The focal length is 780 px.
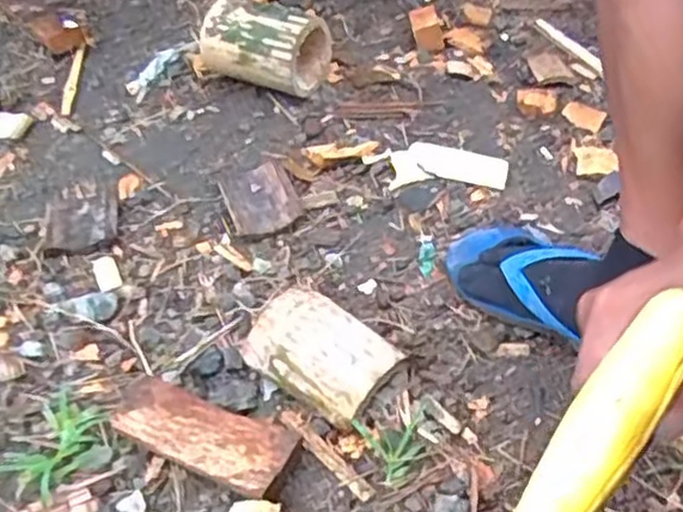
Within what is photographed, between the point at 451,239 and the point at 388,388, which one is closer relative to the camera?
the point at 388,388

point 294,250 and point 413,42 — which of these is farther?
point 413,42

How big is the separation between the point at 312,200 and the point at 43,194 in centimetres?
29.5

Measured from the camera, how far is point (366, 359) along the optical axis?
65.9 centimetres

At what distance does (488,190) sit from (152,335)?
386 millimetres

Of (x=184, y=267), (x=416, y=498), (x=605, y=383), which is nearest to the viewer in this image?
(x=605, y=383)

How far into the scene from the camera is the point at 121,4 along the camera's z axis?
3.782 ft

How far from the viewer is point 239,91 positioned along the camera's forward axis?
38.77 inches

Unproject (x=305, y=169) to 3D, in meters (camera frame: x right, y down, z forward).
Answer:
(-0.040, -0.098, 0.877)

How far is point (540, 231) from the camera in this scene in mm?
796

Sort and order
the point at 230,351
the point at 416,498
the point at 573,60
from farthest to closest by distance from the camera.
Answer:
the point at 573,60 > the point at 230,351 > the point at 416,498

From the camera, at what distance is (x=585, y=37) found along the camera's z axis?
3.478ft

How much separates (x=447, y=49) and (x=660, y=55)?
534 mm

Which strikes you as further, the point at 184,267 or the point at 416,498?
the point at 184,267

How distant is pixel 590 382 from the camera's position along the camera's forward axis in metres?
0.349

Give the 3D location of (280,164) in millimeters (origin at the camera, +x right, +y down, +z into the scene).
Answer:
(-67, -103, 873)

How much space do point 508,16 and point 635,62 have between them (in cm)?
60.7

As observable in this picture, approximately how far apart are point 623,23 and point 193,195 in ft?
1.635

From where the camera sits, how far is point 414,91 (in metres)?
0.971

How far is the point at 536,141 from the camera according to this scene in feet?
2.982

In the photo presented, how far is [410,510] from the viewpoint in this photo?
608 millimetres

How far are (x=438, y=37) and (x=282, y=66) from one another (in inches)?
9.60

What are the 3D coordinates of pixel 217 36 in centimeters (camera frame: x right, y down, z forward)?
(-14.7, -26.1, 92.8)
